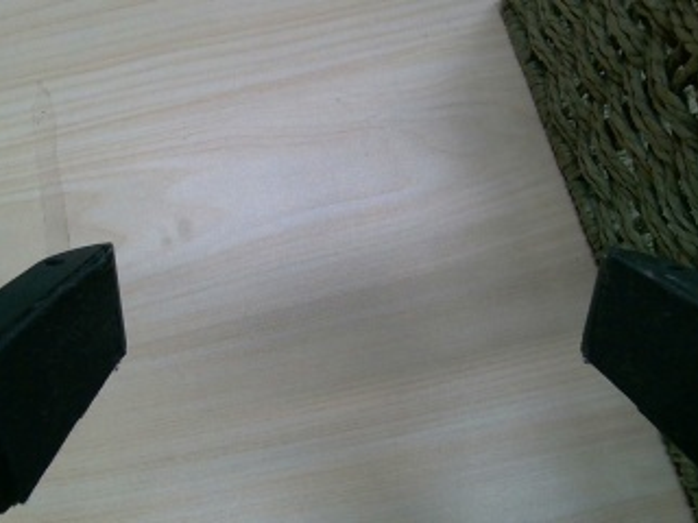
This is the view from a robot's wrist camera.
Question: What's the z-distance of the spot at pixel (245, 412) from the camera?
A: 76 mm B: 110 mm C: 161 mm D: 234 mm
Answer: C

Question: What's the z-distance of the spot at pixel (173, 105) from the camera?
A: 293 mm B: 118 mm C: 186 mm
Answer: C

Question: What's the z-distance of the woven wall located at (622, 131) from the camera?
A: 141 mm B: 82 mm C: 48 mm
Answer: A

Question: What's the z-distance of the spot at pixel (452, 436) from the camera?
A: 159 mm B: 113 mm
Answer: A

